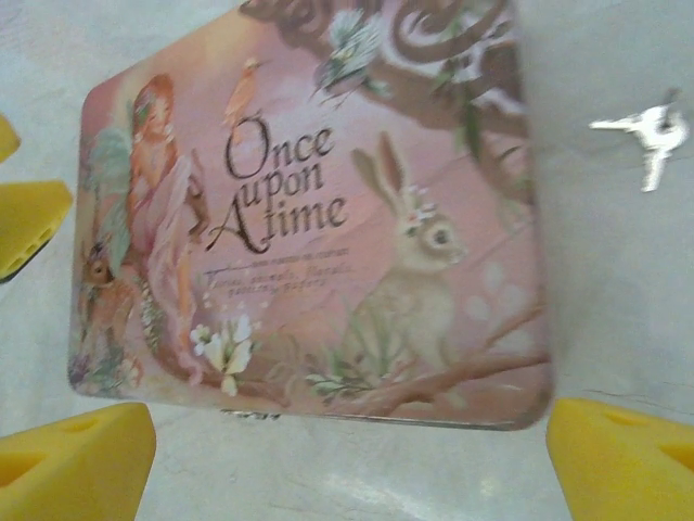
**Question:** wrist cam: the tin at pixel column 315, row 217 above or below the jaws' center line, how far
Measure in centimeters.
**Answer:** 1.7 cm up

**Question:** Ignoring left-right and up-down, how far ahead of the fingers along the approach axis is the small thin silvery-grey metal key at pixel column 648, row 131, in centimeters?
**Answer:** 11.8 cm

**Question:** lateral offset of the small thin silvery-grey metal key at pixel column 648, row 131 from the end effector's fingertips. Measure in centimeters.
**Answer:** 12.9 cm right

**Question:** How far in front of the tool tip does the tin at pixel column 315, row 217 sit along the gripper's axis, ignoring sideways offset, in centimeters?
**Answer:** 8.4 cm

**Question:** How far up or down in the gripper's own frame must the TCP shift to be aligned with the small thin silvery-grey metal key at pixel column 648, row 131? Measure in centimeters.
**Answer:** 4.3 cm up

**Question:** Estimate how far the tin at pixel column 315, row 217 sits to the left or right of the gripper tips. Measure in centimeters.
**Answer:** 1.2 cm left

